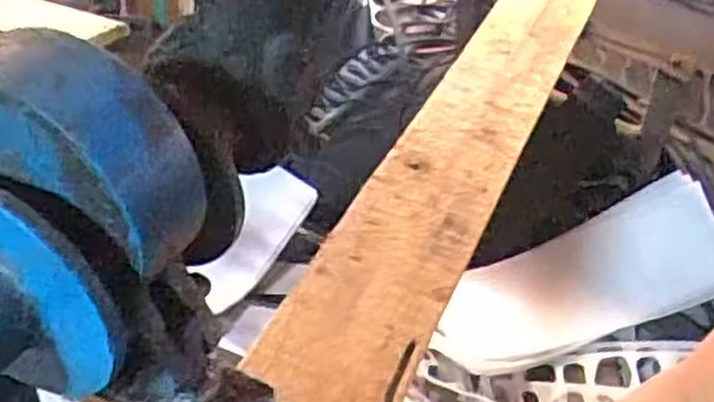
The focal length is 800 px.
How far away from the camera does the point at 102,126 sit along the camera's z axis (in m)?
0.353

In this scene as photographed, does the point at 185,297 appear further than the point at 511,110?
No

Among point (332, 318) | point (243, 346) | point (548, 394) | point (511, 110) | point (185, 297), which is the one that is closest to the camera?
point (185, 297)

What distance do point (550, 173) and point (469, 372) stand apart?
48.6 centimetres

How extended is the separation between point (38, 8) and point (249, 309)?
0.685 meters

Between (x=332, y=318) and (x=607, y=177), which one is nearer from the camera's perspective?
(x=332, y=318)

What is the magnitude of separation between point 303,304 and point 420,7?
1301 mm

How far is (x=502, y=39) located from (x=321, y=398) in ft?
2.813

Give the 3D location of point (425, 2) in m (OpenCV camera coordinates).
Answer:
(0.183, -0.527, 2.111)

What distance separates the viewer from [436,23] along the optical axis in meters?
1.997

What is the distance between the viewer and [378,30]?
213.0 cm

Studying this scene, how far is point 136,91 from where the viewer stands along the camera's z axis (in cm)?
37.6

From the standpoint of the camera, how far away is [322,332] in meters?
0.910

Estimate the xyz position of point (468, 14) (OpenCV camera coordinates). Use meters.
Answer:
(0.285, -0.478, 2.031)

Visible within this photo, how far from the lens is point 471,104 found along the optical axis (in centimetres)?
127.4

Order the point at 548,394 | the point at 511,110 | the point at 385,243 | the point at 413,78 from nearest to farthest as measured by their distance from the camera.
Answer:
1. the point at 385,243
2. the point at 511,110
3. the point at 548,394
4. the point at 413,78

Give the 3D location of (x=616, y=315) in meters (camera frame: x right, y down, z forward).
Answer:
(0.540, 0.237, 1.618)

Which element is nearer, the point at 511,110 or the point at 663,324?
the point at 511,110

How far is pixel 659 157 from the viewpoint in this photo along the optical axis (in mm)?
1741

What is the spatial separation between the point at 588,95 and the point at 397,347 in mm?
980

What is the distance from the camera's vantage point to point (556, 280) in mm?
1644

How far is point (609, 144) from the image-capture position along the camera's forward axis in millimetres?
1728

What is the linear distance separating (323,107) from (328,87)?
0.199 feet
